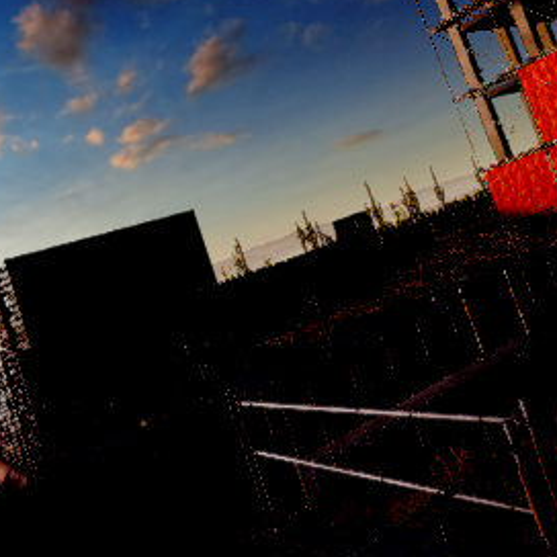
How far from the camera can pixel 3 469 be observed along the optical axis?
44.2ft

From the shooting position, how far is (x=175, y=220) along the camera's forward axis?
21.4 metres

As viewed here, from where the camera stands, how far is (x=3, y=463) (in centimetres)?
1407

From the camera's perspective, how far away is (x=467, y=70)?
35336 mm

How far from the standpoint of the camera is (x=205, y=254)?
21.7m

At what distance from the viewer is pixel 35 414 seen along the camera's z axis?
56.7 feet
